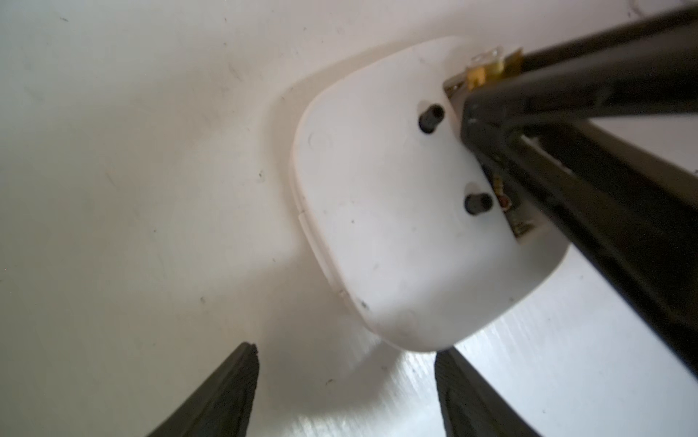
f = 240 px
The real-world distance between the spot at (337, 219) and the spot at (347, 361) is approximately 6.5 cm.
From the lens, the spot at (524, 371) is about 11.7 cm away.
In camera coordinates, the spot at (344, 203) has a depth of 7.9 cm.
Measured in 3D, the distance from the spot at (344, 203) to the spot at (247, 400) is 7.4 cm.
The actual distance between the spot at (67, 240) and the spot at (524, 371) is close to 20.3 cm.
